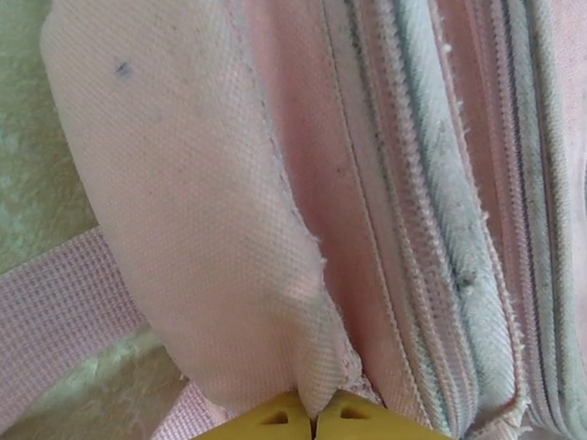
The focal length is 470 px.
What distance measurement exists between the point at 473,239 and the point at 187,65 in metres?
0.061

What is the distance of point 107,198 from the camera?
88 mm

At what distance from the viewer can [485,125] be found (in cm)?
10.5

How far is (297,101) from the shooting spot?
8.9 cm

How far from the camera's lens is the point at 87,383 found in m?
0.105

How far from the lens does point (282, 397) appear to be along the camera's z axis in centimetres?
8.6

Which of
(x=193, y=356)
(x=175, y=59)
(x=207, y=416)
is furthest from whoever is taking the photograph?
(x=207, y=416)

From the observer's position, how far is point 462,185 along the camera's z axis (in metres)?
0.088

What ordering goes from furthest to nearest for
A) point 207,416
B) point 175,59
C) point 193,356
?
point 207,416 > point 193,356 > point 175,59

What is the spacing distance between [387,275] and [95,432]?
0.249 ft

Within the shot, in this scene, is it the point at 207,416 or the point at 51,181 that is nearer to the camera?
the point at 51,181

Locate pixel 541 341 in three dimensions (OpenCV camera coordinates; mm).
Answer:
(66, 32, 121)

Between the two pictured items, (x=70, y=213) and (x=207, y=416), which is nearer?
(x=70, y=213)

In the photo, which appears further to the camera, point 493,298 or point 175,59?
point 493,298

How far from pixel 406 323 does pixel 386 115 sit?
0.040m

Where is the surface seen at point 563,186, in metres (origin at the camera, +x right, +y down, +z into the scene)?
(0.064, -0.008, 0.108)

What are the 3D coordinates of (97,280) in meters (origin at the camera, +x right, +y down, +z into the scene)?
(-0.044, 0.013, 0.105)

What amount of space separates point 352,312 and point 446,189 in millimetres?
31

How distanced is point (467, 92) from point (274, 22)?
46mm

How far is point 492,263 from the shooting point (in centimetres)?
9.5

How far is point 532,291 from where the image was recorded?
0.116 meters

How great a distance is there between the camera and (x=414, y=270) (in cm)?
8.8

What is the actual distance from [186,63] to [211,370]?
58mm
